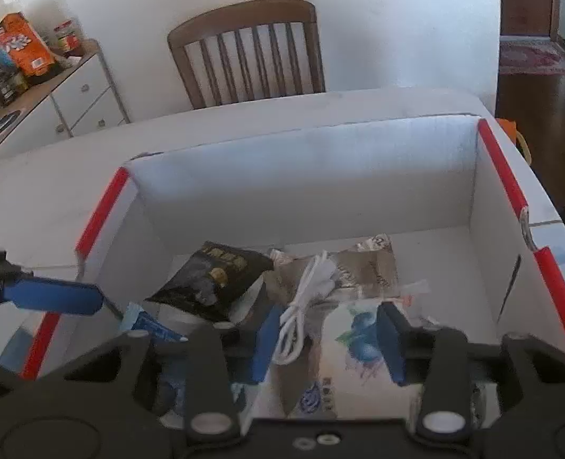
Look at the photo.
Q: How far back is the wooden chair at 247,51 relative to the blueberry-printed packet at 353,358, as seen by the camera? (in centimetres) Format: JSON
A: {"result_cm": 93.4}
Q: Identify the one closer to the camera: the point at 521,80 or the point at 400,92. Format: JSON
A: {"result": "point at 400,92"}
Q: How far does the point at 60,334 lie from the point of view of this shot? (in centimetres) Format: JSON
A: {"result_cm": 20.4}
